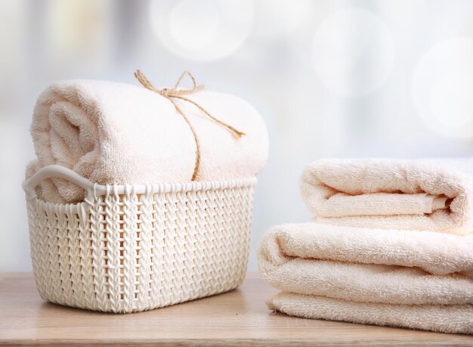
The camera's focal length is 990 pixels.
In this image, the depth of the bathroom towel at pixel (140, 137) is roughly 1017 mm.
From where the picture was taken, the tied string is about 1135 mm away.
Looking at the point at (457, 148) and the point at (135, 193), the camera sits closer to the point at (135, 193).
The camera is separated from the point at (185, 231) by 1091 mm.
